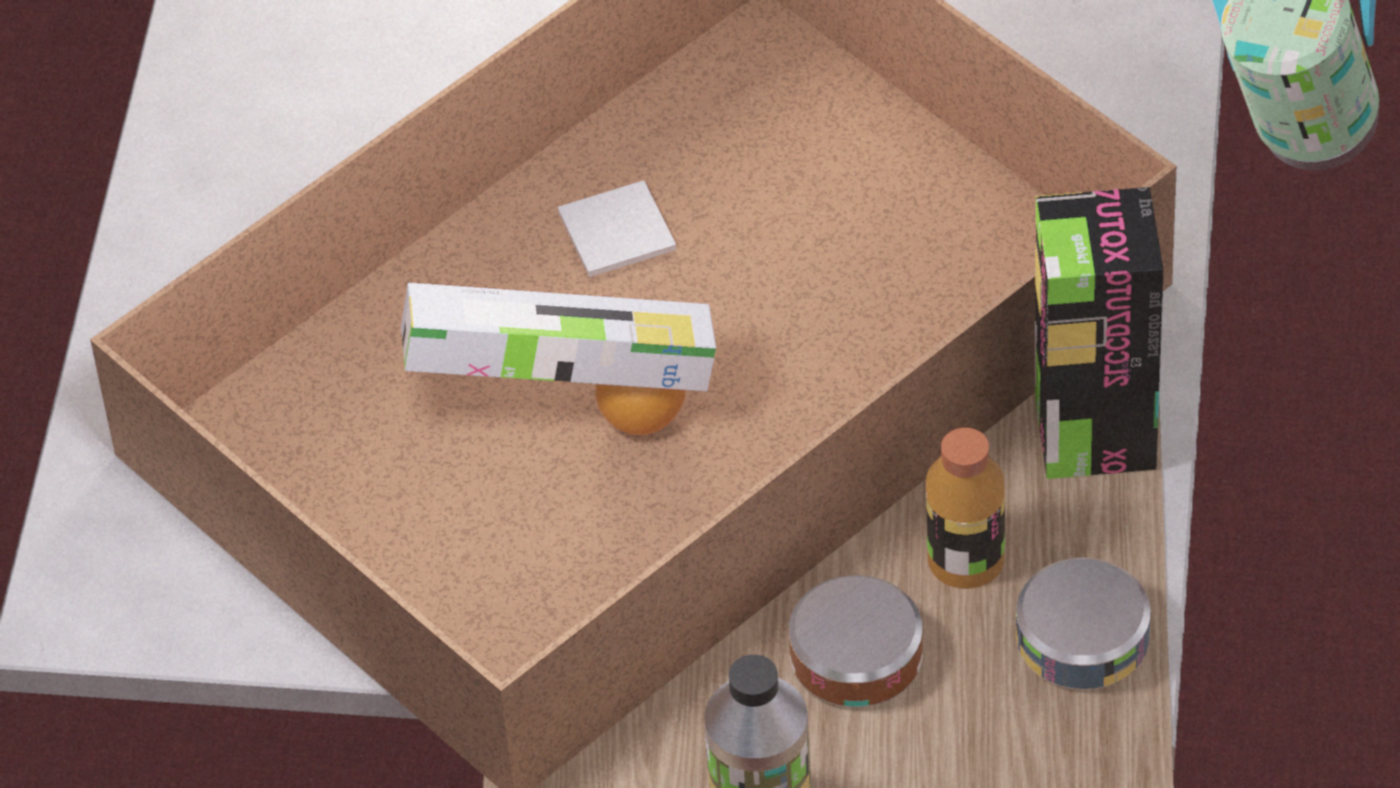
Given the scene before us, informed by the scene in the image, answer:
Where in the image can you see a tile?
[616, 228]

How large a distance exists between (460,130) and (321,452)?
248 mm

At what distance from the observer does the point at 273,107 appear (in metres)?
3.612

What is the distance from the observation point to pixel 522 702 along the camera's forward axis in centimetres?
315.7

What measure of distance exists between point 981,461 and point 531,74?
0.479 m

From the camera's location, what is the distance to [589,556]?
3.340 metres

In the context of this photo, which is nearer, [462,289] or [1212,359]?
[462,289]

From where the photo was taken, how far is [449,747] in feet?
13.182

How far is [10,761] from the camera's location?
4.029 meters

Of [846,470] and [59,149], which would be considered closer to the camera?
[846,470]

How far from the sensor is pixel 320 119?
360.3 cm

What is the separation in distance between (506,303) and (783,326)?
0.225 metres

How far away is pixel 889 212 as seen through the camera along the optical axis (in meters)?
3.517

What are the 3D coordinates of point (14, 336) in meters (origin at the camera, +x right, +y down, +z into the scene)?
(-0.576, -0.048, 4.308)

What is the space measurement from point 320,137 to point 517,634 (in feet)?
1.531

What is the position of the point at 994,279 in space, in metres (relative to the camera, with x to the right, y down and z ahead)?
(0.200, -0.078, 3.474)

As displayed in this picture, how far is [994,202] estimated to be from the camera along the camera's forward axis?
351.8cm

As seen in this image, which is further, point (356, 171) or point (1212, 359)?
point (1212, 359)

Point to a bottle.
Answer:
(965,512)
